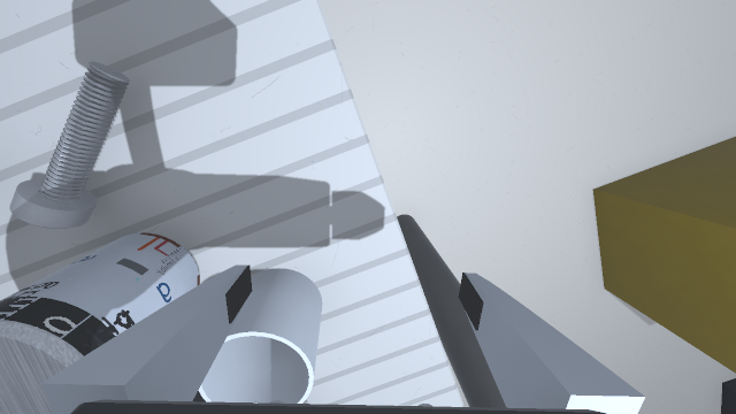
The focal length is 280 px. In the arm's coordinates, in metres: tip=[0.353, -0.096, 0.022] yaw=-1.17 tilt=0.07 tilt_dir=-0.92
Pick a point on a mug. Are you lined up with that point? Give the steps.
Mug: at (266, 360)
Going straight down, the gripper lands at: (352, 220)
Gap right in the image ≈ -0.069 m
Gap up in the image ≈ -0.114 m
Image right, in the arm's axes = (cos(yaw), sin(yaw)) = (cos(-1.17), sin(-1.17)) = (0.390, -0.921)
Image up, in the arm's axes = (-sin(yaw), cos(yaw)) = (0.921, 0.390)
Move = gap right × image right + gap up × image up = -0.069 × (0.390, -0.921) + (-0.114) × (0.921, 0.390) = (-0.132, 0.019) m
New position = tip + move = (0.353, -0.096) + (-0.132, 0.019) = (0.221, -0.077) m
Length of the move = √((-0.132)² + 0.019²) = 0.133 m
Lined up (within 0.02 m)? 0.133 ≥ 0.02, so no
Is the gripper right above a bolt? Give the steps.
Bolt: at (74, 155)
Going straight down, the gripper lands at: (352, 220)
Gap right in the image ≈ -0.179 m
Gap up in the image ≈ 0.050 m
Image right, in the arm's axes = (cos(yaw), sin(yaw)) = (cos(-1.17), sin(-1.17)) = (0.390, -0.921)
Image up, in the arm's axes = (-sin(yaw), cos(yaw)) = (0.921, 0.390)
Move = gap right × image right + gap up × image up = -0.179 × (0.390, -0.921) + 0.050 × (0.921, 0.390) = (-0.024, 0.184) m
New position = tip + move = (0.353, -0.096) + (-0.024, 0.184) = (0.329, 0.088) m
Length of the move = √((-0.024)² + 0.184²) = 0.186 m
Lined up (within 0.02 m)? 0.186 ≥ 0.02, so no
